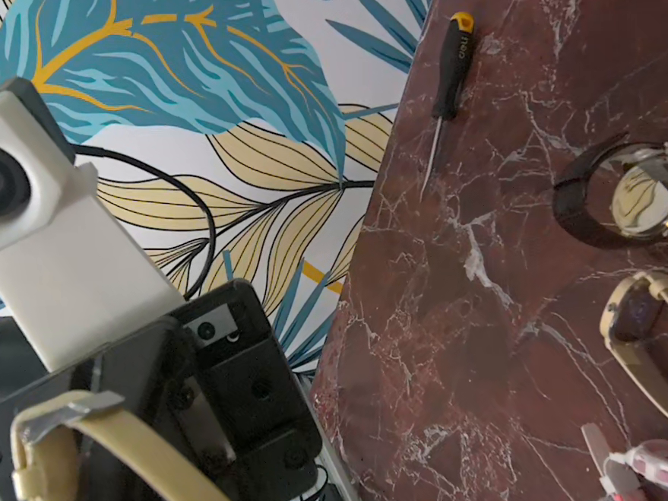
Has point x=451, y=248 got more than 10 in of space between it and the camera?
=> yes
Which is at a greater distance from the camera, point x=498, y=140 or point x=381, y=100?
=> Point x=381, y=100 is the more distant one.
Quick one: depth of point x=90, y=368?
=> Somewhere near 5.4 in.
